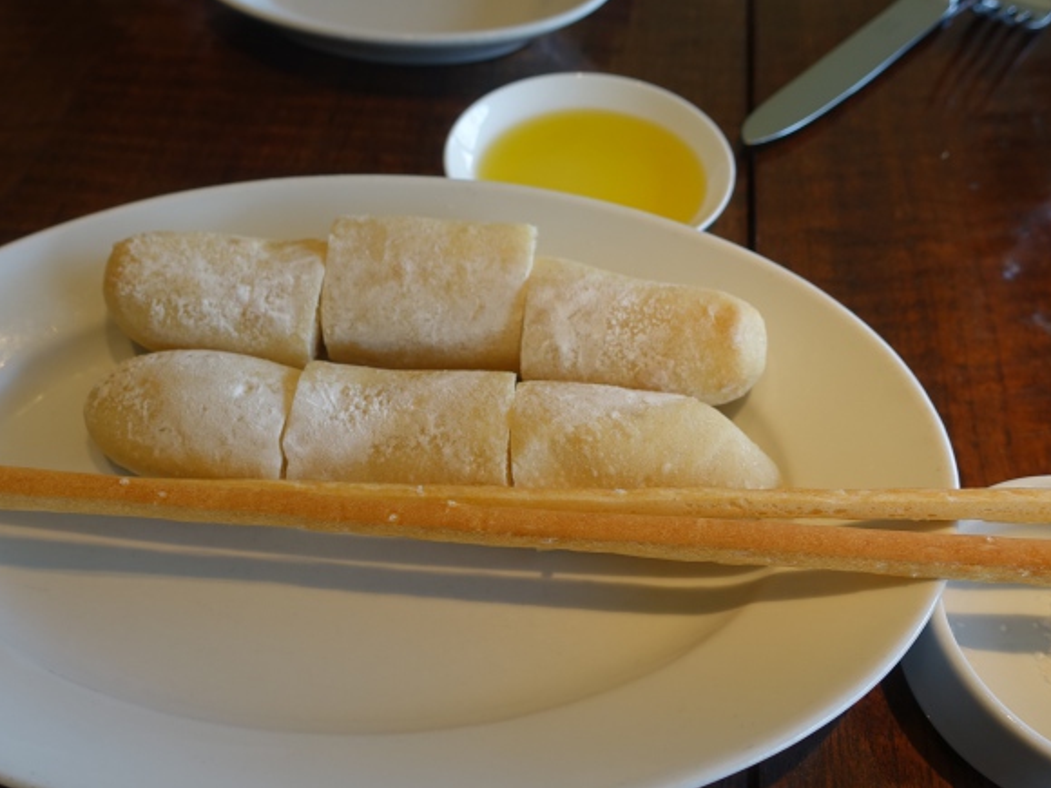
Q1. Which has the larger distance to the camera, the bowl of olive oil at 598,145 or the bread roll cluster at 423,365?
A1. the bowl of olive oil

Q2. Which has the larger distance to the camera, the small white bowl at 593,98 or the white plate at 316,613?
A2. the small white bowl

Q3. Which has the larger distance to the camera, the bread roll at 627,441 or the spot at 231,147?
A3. the spot at 231,147

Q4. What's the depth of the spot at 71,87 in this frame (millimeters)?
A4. roughly 419 mm

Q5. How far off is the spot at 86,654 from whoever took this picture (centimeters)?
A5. roughly 24.6 cm

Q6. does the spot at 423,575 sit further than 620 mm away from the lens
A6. no

